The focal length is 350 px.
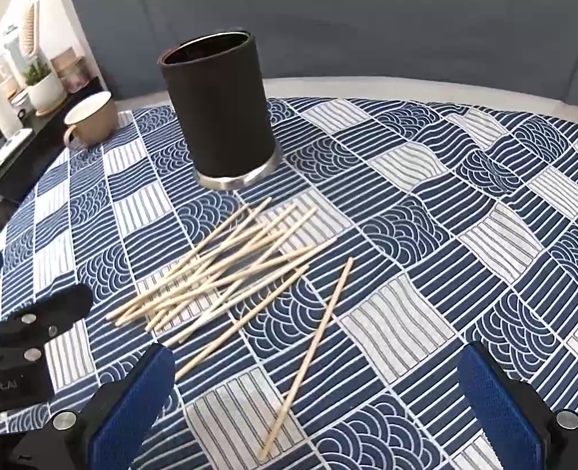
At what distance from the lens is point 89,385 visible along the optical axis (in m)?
0.278

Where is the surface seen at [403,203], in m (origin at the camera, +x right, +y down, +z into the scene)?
(0.121, -0.034, 0.358)

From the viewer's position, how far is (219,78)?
32.1 centimetres

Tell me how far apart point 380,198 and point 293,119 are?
205 millimetres

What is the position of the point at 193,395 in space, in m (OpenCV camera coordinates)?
(-0.080, 0.131, 0.262)

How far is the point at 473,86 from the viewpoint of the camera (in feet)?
1.624

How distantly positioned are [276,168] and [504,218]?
0.274m

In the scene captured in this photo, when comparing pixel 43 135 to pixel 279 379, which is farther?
pixel 43 135

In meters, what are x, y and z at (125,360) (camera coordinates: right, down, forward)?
(-0.156, 0.116, 0.292)

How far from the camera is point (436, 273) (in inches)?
11.85

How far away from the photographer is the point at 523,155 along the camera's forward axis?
1.264 ft

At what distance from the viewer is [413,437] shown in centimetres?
21.5

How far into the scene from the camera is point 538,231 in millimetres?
308

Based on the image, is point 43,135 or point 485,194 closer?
point 485,194

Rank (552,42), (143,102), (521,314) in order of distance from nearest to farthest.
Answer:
1. (521,314)
2. (552,42)
3. (143,102)

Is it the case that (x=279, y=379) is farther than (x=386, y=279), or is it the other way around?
(x=386, y=279)

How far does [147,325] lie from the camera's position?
0.313 metres

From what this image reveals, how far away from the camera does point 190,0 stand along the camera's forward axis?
19.45 inches

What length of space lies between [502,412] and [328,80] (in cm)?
59.2

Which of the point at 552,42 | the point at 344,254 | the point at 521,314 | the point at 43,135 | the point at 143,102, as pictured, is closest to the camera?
the point at 521,314

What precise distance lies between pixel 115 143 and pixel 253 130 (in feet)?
1.053

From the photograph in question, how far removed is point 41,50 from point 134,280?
71.6 centimetres

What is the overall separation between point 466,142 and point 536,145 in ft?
0.397
